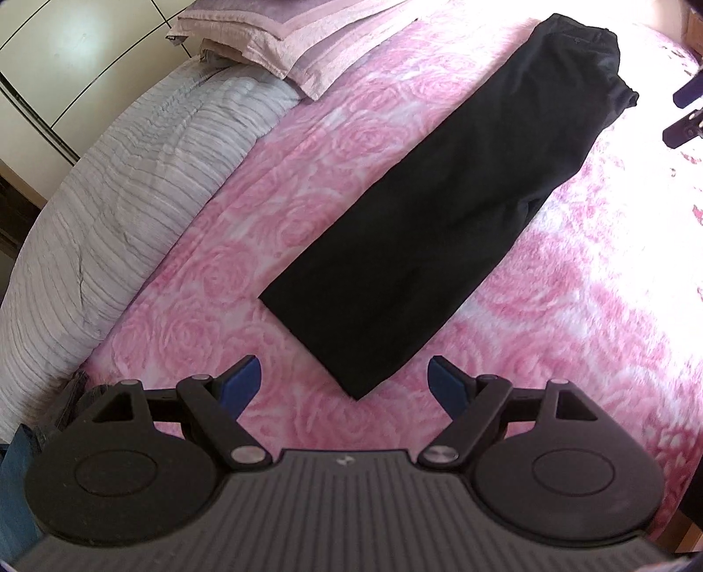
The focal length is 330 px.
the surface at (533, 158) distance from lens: 371 millimetres
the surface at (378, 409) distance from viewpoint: 300 millimetres
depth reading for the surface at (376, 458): 61 millimetres
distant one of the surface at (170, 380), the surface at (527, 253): The surface at (170, 380)
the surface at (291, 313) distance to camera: 375 millimetres
